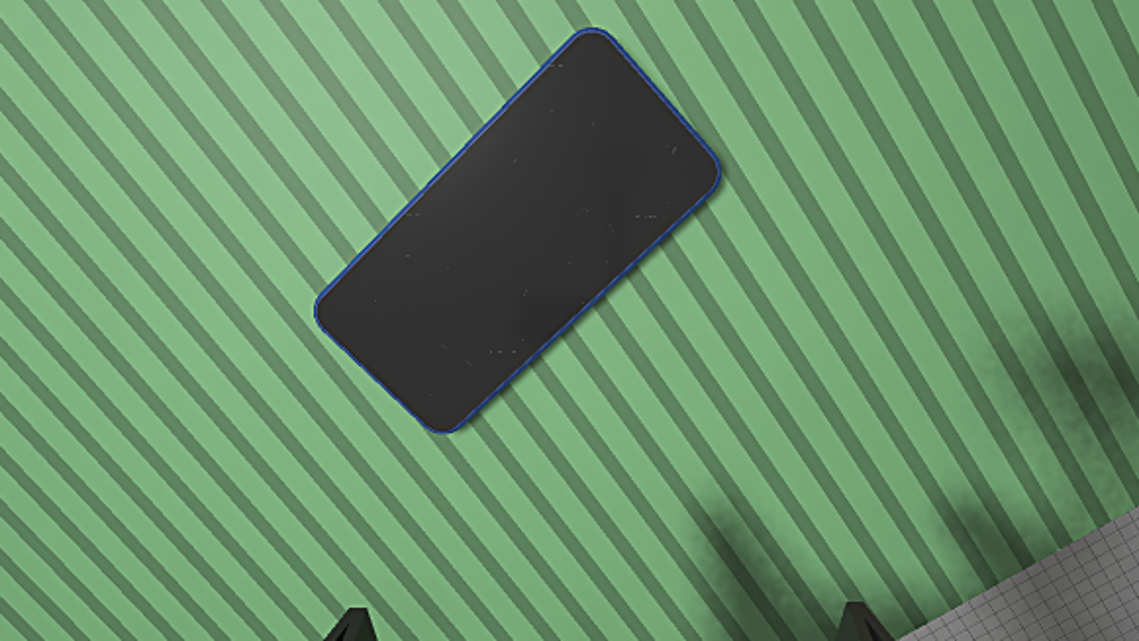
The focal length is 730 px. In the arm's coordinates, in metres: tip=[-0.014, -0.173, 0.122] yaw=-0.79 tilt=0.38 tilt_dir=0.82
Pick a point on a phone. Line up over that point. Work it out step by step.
Phone: at (520, 234)
Spot straight below the gripper: (611, 370)
Gap right in the image ≈ -0.035 m
Gap up in the image ≈ 0.057 m
Image right, in the arm's axes = (cos(yaw), sin(yaw)) = (cos(-0.79), sin(-0.79)) = (0.704, -0.710)
Image up, in the arm's axes = (-sin(yaw), cos(yaw)) = (0.710, 0.704)
Move = gap right × image right + gap up × image up = -0.035 × (0.704, -0.710) + 0.057 × (0.710, 0.704) = (0.016, 0.065) m
Goal = tip + move = (-0.014, -0.173) + (0.016, 0.065) = (0.002, -0.108) m
Length of the move = √(0.016² + 0.065²) = 0.067 m
Already lined up (within 0.02 m)? 0.067 ≥ 0.02, so no
